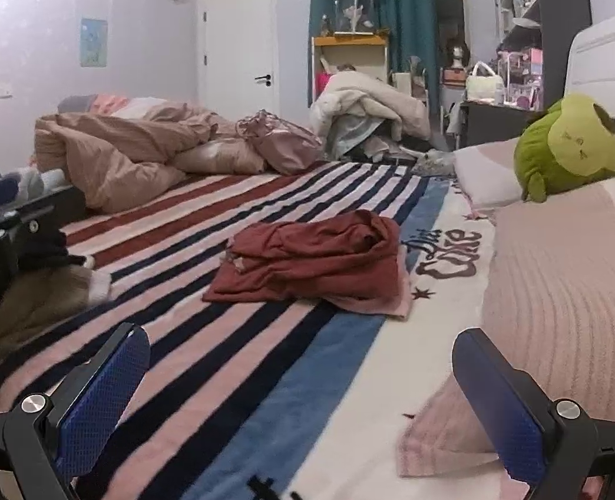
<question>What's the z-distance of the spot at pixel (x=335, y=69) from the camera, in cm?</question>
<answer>278.0 cm</answer>
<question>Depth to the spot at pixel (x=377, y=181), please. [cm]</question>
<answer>117.2 cm</answer>
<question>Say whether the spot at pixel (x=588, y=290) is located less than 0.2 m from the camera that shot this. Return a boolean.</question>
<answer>false</answer>
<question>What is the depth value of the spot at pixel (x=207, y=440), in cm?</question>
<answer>27.4 cm</answer>
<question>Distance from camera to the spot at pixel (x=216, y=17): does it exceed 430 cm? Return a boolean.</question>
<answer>false</answer>
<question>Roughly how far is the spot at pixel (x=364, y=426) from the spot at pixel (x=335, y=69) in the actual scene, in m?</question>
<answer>3.000 m</answer>
